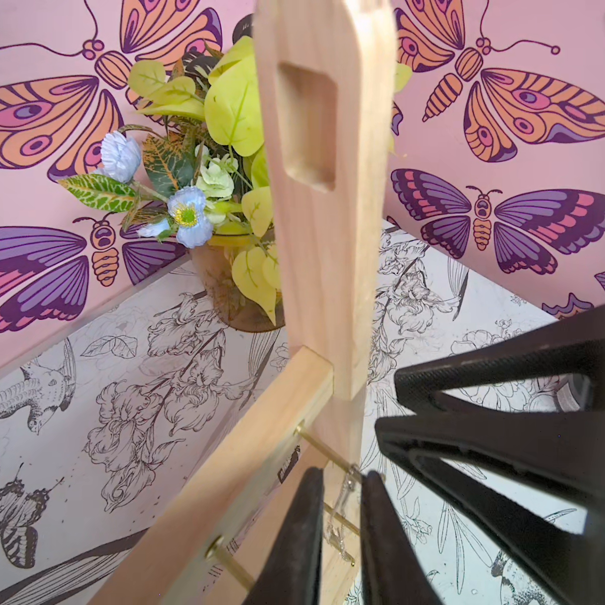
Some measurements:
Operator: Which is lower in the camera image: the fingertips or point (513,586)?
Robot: point (513,586)
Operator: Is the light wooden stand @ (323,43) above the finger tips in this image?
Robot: yes
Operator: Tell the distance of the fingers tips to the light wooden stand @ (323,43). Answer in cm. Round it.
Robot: 10 centimeters
